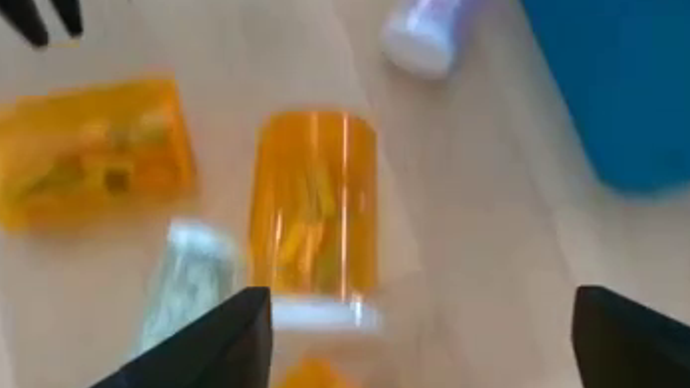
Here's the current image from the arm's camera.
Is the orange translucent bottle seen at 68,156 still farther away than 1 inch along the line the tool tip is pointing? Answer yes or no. Yes.
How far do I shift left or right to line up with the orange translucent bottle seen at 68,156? Left by 4.0 inches.
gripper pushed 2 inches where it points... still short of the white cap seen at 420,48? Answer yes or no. Yes.
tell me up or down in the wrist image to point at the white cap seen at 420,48 Up.
